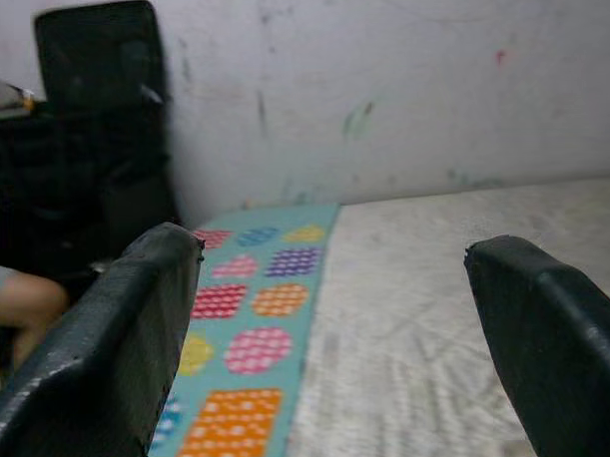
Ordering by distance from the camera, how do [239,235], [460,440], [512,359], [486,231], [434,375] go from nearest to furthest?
[512,359], [460,440], [434,375], [486,231], [239,235]

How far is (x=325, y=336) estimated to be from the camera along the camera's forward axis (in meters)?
0.721

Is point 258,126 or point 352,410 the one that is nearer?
point 352,410

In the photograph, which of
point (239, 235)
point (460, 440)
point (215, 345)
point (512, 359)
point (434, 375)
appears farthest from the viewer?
point (239, 235)

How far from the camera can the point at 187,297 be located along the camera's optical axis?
0.095 metres

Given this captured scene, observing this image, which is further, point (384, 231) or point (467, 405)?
point (384, 231)

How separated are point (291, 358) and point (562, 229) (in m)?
0.687

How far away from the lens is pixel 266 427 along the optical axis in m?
0.561

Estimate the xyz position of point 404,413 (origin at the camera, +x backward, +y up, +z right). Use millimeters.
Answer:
(-542, -248, 133)

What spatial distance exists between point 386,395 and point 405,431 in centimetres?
6.3

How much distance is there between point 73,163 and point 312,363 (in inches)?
31.29

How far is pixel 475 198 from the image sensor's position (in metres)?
1.184

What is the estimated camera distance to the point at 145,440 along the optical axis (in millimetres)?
73

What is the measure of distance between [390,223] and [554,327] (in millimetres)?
1067

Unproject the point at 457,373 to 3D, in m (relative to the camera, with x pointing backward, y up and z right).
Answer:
(-0.590, -0.211, 0.222)

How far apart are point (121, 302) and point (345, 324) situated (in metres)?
0.704

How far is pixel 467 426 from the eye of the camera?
509 millimetres

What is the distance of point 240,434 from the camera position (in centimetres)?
55.8

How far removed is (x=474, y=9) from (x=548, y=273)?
1231 mm

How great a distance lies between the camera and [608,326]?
2.46 inches

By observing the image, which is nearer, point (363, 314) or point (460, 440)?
point (460, 440)

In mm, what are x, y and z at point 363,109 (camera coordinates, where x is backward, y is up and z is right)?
(-1220, 359, 177)

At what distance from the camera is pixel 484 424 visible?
0.508m
